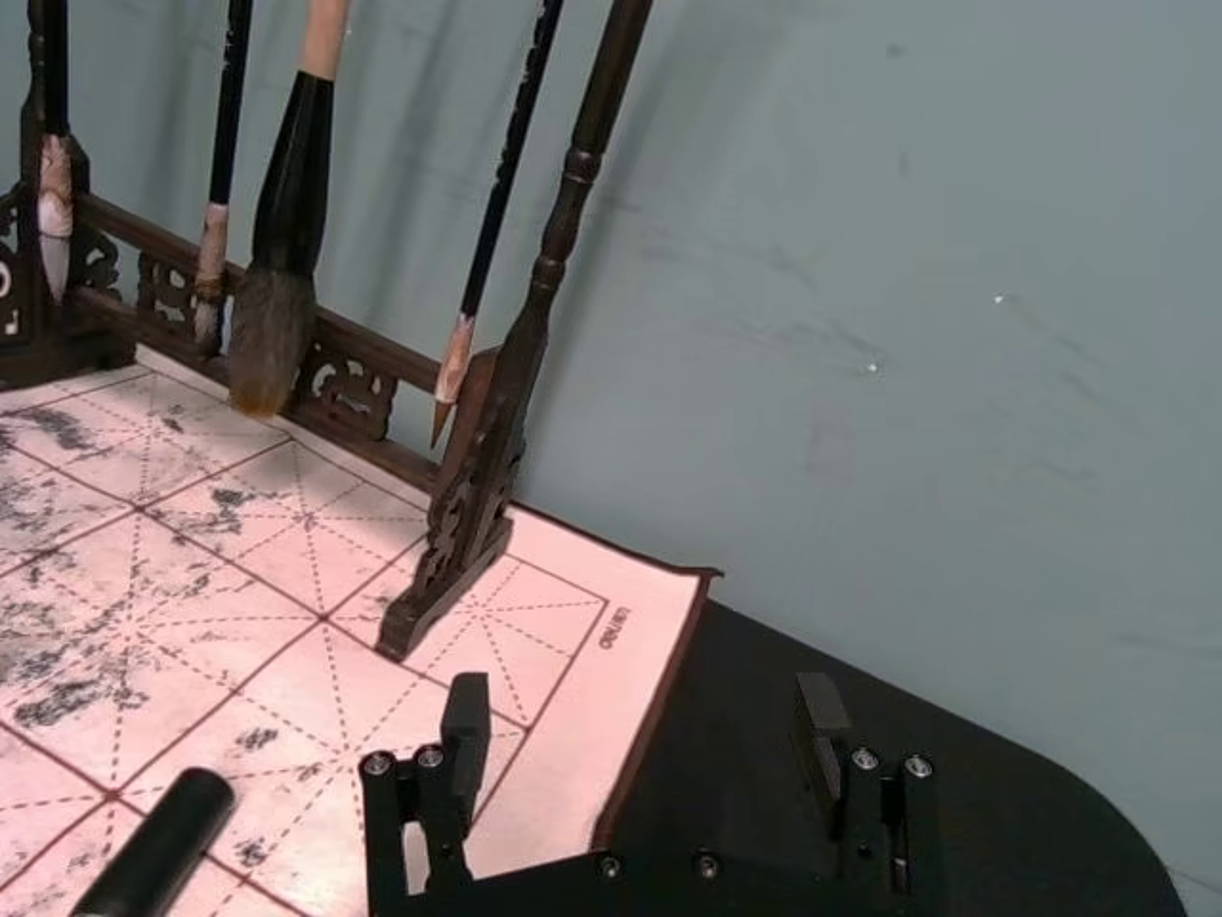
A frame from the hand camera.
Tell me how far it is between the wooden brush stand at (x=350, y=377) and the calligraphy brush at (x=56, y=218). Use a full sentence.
The vector from the wooden brush stand at (x=350, y=377) to the calligraphy brush at (x=56, y=218) has a length of 148 millimetres.
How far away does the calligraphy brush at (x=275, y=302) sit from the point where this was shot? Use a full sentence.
The depth of the calligraphy brush at (x=275, y=302) is 292 millimetres.
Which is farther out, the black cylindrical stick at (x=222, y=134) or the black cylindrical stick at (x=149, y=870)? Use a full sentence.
Given the black cylindrical stick at (x=222, y=134) and the black cylindrical stick at (x=149, y=870), the farther one from the lens is the black cylindrical stick at (x=222, y=134).
